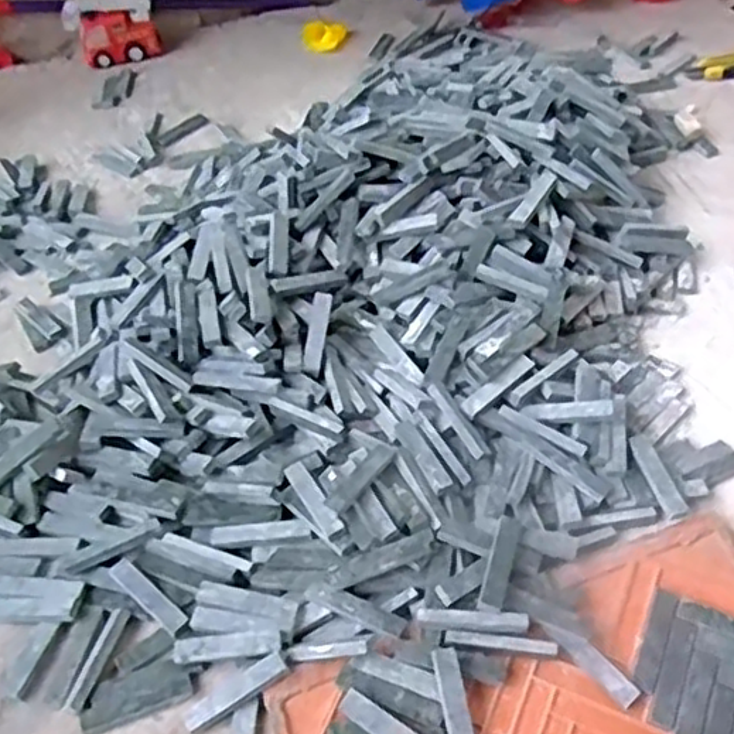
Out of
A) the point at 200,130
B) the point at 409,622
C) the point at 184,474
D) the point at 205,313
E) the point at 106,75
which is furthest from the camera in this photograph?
the point at 106,75

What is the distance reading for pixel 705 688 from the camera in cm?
45.5

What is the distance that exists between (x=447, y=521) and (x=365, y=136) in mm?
321

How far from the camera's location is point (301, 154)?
69.1 centimetres

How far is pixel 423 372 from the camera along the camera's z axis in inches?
23.19

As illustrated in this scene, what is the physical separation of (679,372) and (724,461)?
0.078 m

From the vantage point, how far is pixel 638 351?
61.9 centimetres

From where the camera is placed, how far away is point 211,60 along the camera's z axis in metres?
0.962

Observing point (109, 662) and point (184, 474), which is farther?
point (184, 474)

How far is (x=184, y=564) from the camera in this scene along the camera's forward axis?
1.717ft

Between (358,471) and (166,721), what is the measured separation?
0.582 feet

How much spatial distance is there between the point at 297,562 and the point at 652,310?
334 millimetres

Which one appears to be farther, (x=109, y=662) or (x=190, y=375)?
(x=190, y=375)

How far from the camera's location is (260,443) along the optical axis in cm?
58.0

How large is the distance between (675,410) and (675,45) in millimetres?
507

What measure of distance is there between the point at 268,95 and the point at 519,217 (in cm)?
39.2

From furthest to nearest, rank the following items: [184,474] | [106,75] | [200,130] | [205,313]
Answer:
[106,75]
[200,130]
[205,313]
[184,474]

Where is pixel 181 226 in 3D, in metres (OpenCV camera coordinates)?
(-0.158, -0.120, 0.743)

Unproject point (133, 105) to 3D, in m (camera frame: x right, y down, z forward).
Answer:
(-0.246, -0.276, 0.922)

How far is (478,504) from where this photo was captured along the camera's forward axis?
0.533 m

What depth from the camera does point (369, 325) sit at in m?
0.630

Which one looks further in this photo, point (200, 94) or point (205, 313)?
point (200, 94)

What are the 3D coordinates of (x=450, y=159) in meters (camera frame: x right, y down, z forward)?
(0.066, -0.163, 0.674)
